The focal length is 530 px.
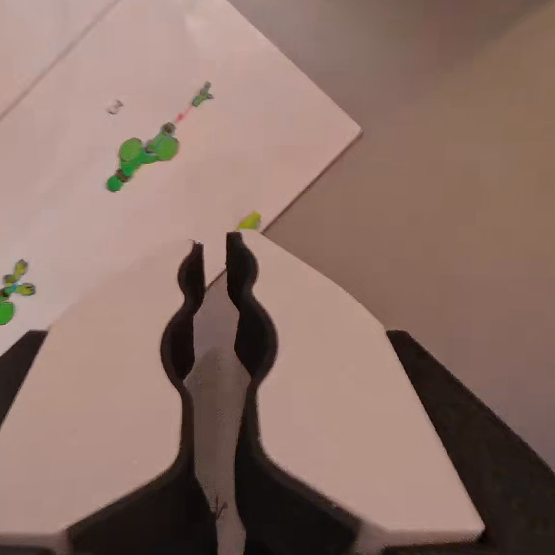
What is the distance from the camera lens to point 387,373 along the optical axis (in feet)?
0.287

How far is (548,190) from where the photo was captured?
191 millimetres

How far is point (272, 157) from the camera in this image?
0.616 ft

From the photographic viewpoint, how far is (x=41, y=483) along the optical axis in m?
0.065

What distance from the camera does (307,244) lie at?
187 millimetres

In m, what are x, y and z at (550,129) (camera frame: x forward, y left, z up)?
(0.192, -0.090, 0.050)

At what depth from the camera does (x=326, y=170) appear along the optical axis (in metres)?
0.189

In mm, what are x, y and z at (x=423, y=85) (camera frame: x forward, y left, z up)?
(191, -49, 66)

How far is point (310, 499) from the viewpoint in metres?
0.067

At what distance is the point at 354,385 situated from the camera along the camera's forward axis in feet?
0.278

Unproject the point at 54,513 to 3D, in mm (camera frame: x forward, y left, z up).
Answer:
(62, 28, -29)

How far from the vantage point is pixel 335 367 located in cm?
8.8
